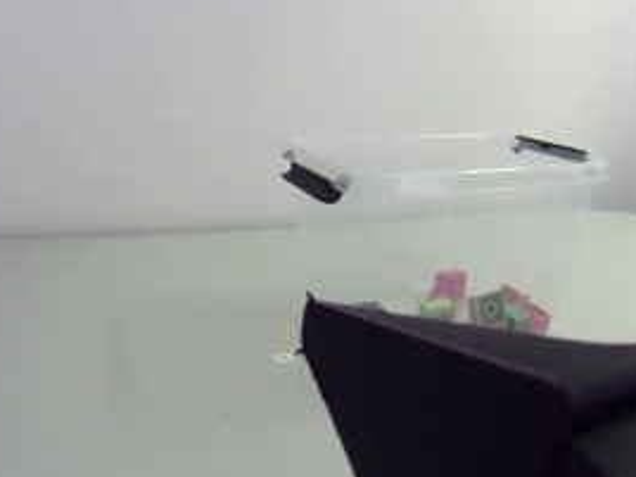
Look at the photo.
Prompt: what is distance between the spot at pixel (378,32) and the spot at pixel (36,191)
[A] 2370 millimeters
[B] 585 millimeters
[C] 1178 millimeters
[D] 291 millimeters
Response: [B]

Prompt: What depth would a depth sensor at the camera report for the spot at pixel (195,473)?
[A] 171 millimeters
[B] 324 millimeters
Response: [B]

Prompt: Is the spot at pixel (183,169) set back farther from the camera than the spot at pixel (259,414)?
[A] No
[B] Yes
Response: [B]

